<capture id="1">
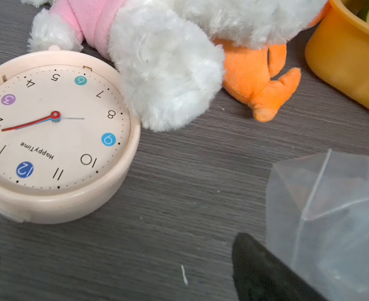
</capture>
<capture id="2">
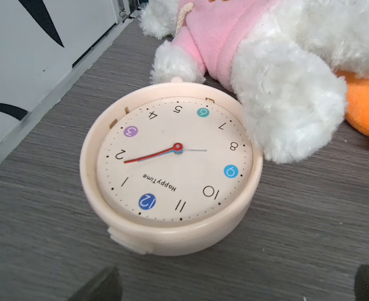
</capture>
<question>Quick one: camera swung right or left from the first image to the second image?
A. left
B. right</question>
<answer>A</answer>
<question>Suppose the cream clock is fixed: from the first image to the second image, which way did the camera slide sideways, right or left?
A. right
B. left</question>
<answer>B</answer>
